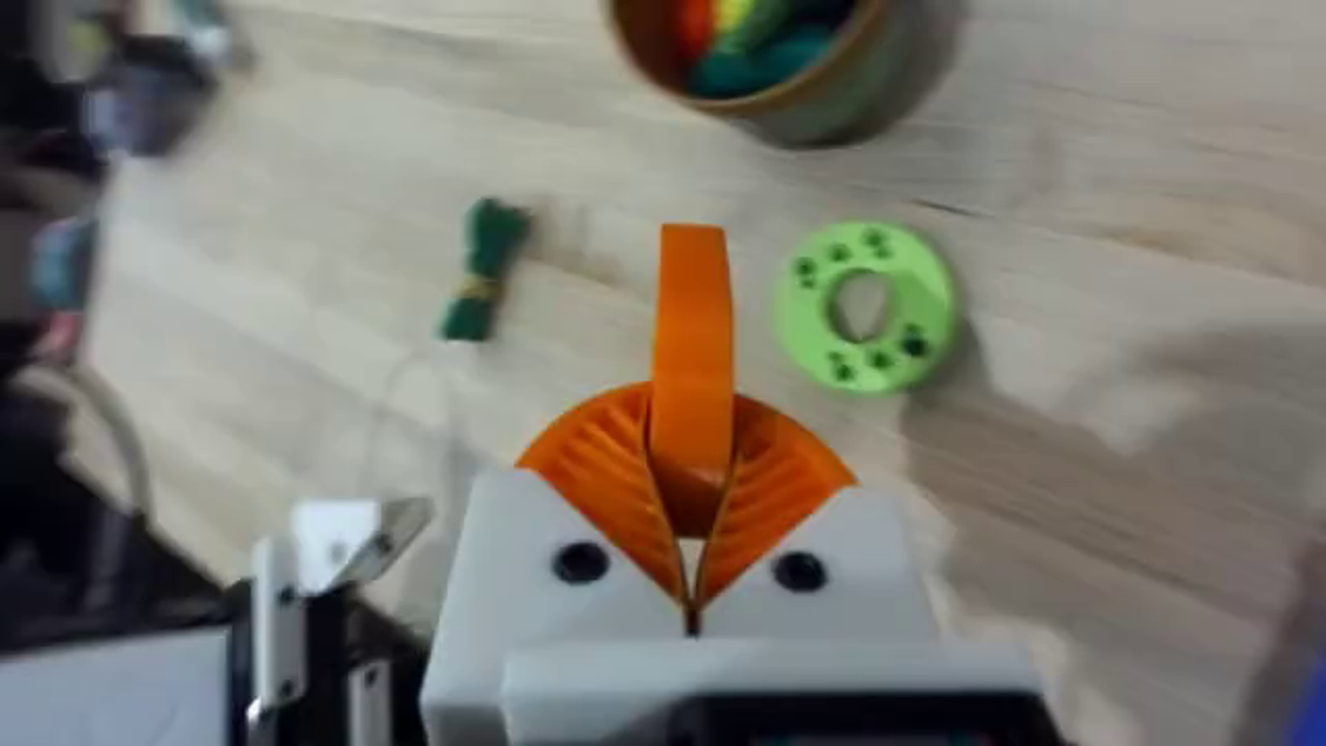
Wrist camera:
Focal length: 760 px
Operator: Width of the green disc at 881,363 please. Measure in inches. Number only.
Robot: 3.4
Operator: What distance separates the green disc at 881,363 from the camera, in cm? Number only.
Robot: 37.7
